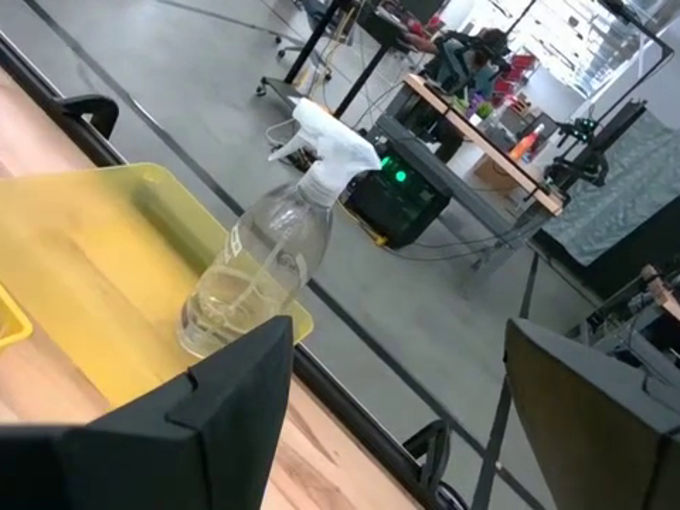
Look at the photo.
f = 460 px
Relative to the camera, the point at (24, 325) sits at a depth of 1.0 feet.
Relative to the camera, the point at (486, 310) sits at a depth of 10.5 feet.
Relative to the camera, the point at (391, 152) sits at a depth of 9.5 feet.
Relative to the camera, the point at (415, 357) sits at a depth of 7.5 feet.
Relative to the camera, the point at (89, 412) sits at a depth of 1.2 feet.
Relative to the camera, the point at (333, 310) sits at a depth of 7.1 feet.
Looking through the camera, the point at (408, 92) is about 9.9 feet away.
